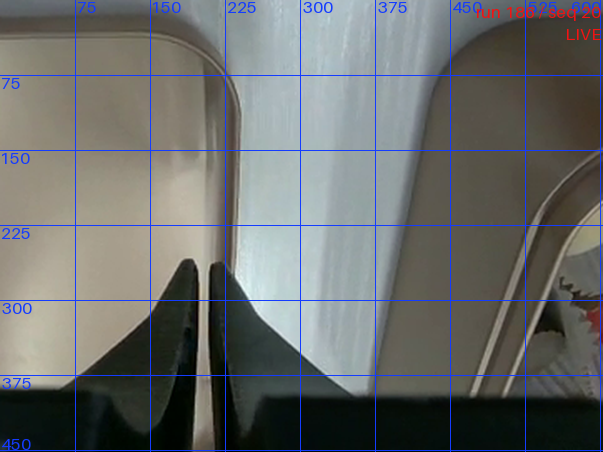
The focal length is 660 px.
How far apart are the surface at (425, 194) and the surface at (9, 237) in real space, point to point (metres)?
0.114
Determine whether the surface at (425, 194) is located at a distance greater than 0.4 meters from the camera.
No.
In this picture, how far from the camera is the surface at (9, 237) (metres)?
0.171
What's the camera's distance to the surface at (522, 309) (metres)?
0.146
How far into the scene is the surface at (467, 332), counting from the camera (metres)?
0.166
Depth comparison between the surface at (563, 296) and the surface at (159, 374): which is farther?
surface at (563, 296)
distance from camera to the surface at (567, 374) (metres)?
0.219
